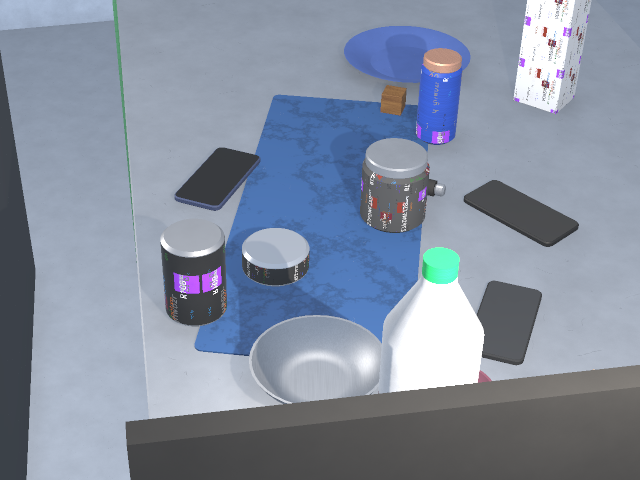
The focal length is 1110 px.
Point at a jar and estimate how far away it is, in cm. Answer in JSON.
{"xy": [439, 96], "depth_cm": 161.3}
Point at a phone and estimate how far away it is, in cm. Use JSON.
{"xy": [217, 179], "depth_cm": 156.2}
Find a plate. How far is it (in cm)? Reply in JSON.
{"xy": [398, 51], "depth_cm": 191.6}
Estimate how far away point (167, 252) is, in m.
1.261
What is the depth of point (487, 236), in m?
1.483
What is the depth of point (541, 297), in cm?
136.9
